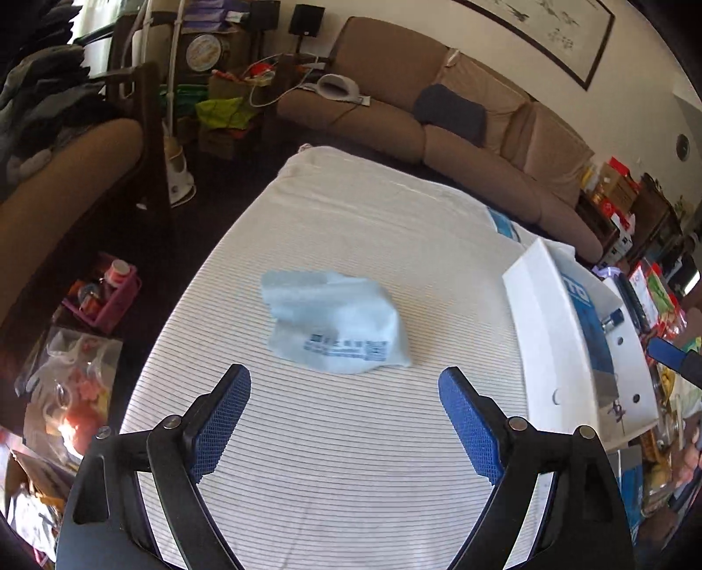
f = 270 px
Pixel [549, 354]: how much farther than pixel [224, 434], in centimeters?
About 17.4 centimeters
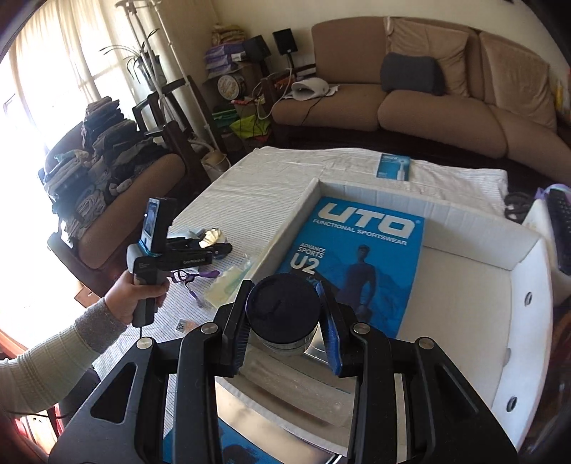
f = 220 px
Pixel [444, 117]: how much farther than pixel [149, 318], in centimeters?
About 37.5 centimeters
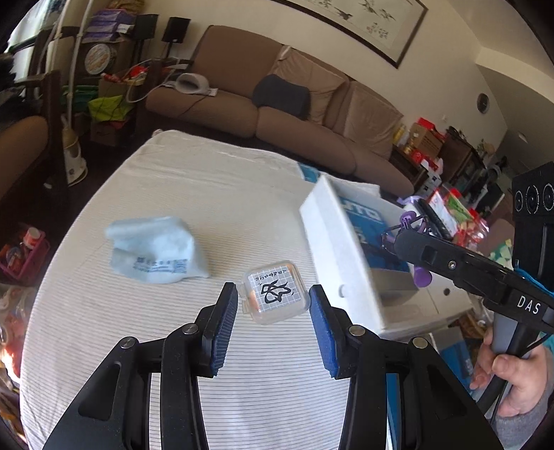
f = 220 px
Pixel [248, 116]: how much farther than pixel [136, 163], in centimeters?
About 61.5 centimeters
